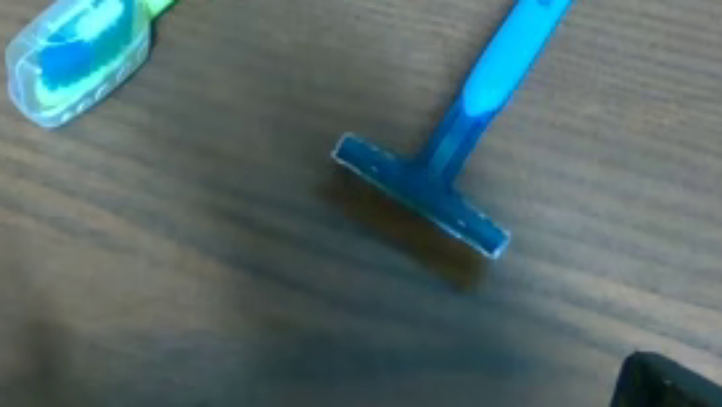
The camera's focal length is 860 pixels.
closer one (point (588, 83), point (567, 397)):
point (567, 397)
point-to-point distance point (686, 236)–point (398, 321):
0.071 m
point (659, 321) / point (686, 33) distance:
0.080 m
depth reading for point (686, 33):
0.242 m
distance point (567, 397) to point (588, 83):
0.079 m
